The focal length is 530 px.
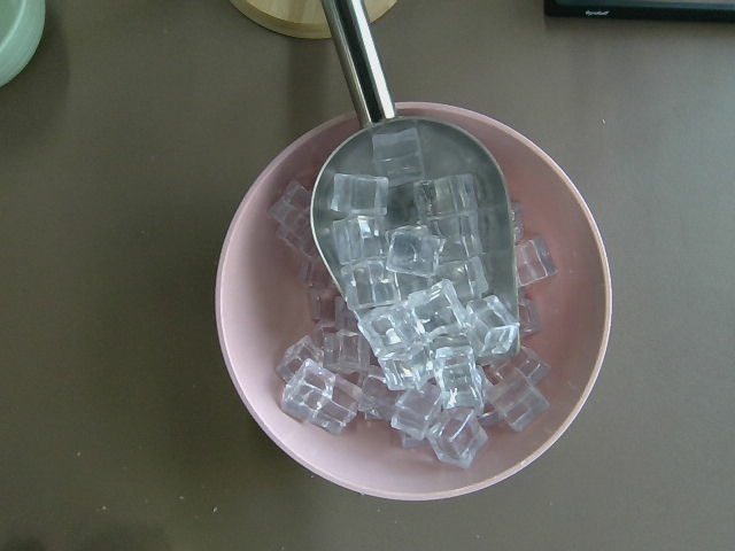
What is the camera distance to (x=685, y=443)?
0.364 metres

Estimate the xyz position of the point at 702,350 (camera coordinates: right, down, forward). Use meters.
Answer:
(0.231, 0.053, 0.367)

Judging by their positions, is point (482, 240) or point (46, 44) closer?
point (482, 240)

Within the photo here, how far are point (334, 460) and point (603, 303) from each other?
0.523 ft

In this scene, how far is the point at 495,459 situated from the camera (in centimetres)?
27.6

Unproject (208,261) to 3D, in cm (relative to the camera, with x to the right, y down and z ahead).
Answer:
(-10.8, -0.9, 35.7)

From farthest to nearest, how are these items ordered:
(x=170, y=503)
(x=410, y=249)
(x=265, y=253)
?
(x=170, y=503), (x=265, y=253), (x=410, y=249)

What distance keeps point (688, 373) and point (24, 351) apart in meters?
0.449

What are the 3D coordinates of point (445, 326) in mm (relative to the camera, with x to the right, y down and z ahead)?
(39, 27, 273)

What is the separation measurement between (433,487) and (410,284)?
0.340 feet

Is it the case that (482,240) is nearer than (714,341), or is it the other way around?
(482,240)

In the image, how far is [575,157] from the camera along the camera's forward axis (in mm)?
369

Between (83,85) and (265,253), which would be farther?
(83,85)

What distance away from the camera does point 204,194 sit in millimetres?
359

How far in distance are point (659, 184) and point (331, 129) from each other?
0.245 metres

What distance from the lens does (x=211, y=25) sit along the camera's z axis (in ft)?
1.189

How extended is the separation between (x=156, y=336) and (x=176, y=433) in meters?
0.065

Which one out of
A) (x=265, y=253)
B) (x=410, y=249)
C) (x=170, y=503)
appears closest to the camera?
(x=410, y=249)

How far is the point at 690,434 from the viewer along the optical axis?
0.365m

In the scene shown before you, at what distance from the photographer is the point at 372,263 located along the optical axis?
0.903 ft

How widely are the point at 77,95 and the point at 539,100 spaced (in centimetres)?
31.5

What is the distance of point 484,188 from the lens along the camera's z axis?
0.866ft

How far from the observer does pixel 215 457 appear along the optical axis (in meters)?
0.353
